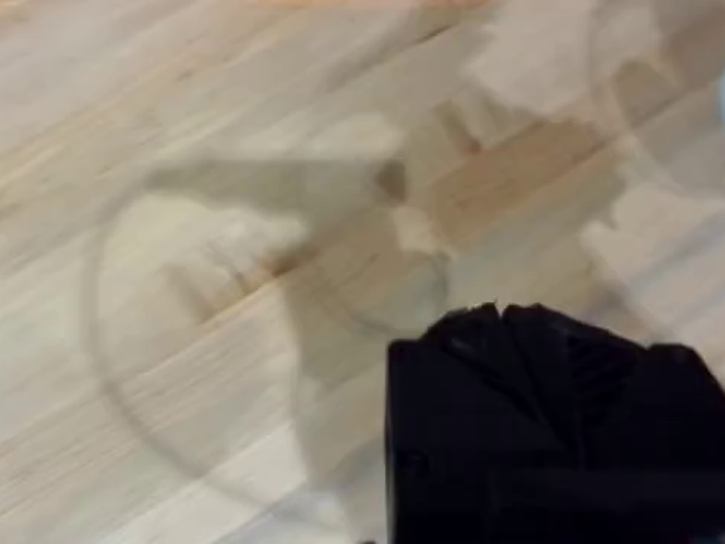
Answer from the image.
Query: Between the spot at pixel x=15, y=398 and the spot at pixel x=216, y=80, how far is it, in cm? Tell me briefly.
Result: Roughly 24.9 cm in a straight line.
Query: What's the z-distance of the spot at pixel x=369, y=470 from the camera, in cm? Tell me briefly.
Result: Estimated at 40.7 cm.
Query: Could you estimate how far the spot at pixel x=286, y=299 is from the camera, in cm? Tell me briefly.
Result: Estimated at 39.1 cm.
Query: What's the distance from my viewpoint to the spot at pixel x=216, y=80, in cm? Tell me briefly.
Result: Its depth is about 37.5 cm.
